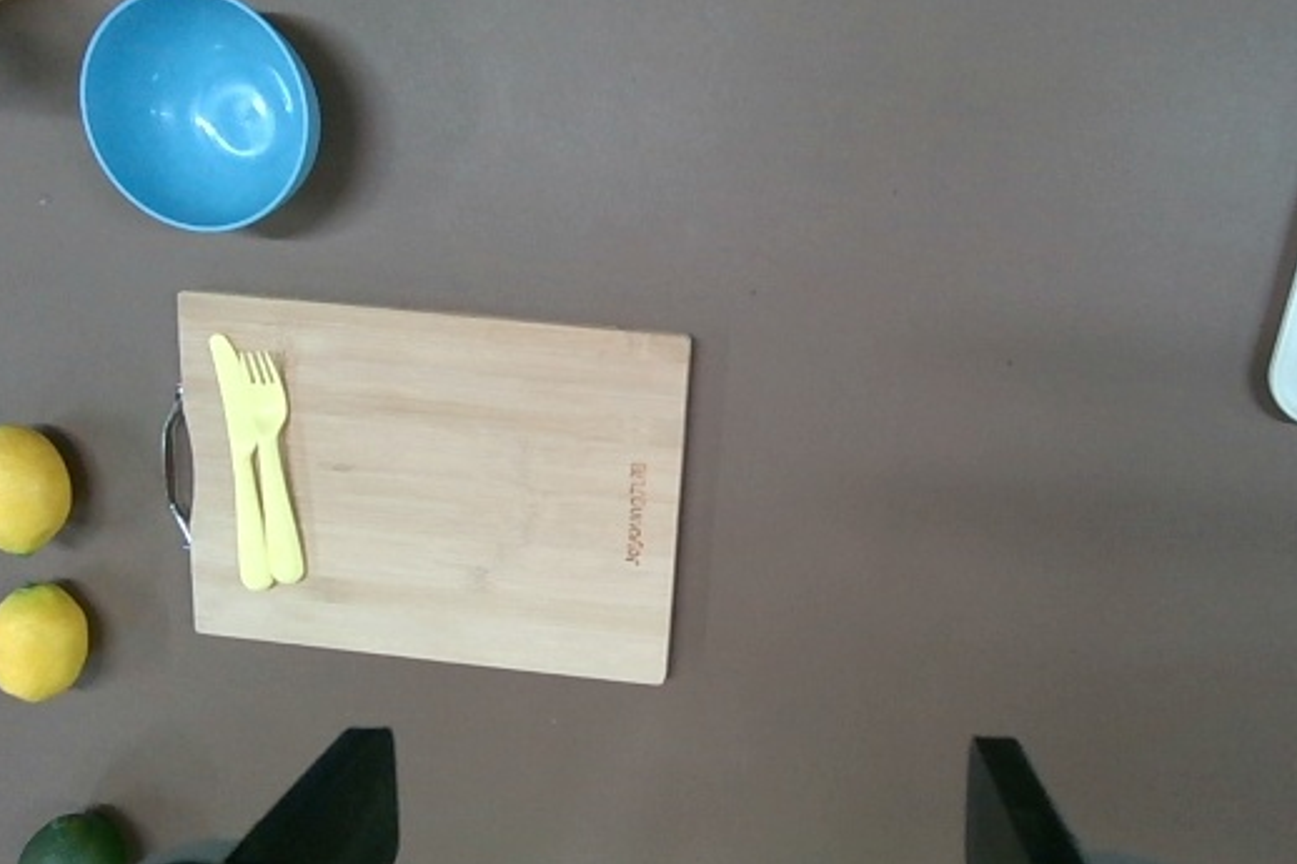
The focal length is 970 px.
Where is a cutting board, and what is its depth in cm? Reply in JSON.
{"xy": [481, 464], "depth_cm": 62.9}
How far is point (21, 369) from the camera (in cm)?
64.3
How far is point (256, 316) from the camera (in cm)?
61.5
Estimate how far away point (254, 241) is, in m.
0.617
